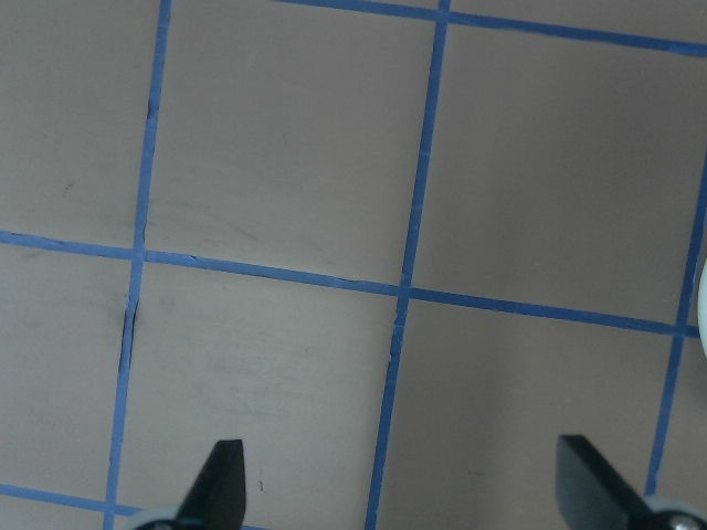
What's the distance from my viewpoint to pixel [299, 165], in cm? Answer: That's 44.5 centimeters.
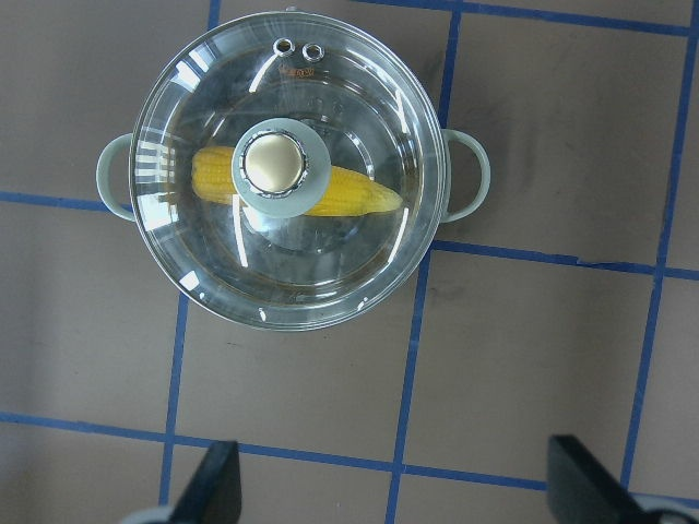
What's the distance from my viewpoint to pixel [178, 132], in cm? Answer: That's 40.4 centimeters.
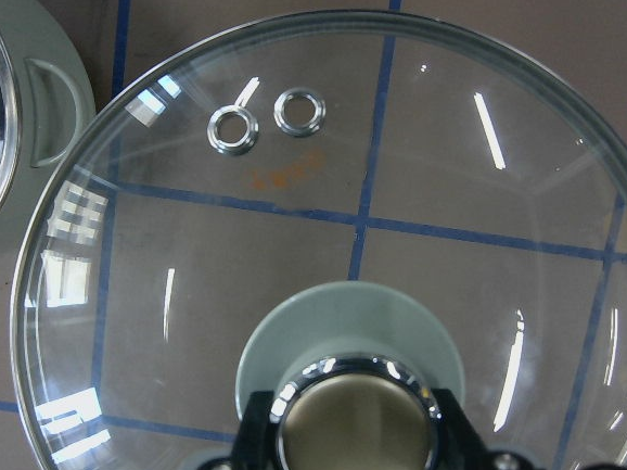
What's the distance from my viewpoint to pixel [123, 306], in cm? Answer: That's 21.9 centimeters.
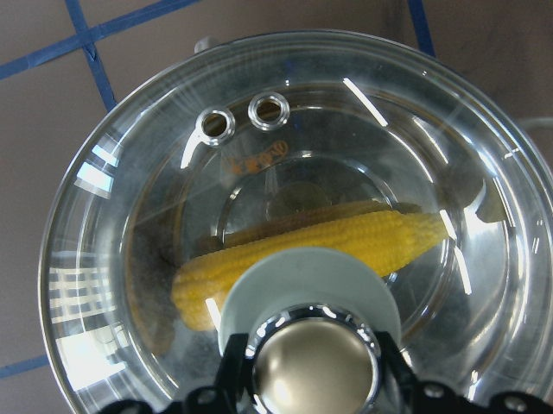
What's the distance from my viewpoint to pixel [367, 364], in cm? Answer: That's 12.6 centimeters.
